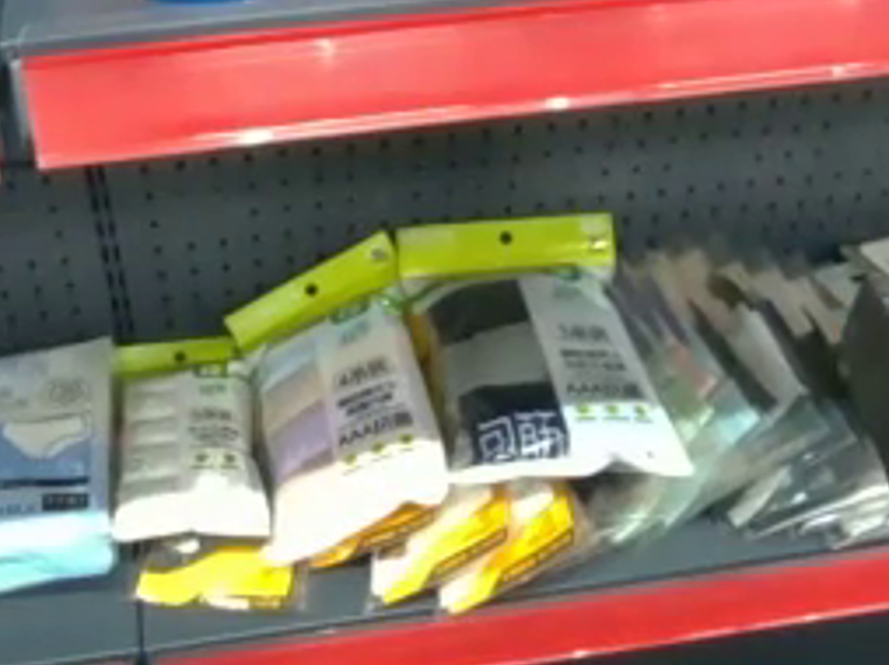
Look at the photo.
(1) Find the distance between the white pack at [194, 495] and the camera. Give it in centimetres. Digits only.
Solution: 72.9
(2) What would you say the width of the white pack at [194, 495] is? Give it in centimetres. Digits only.
Solution: 8.8
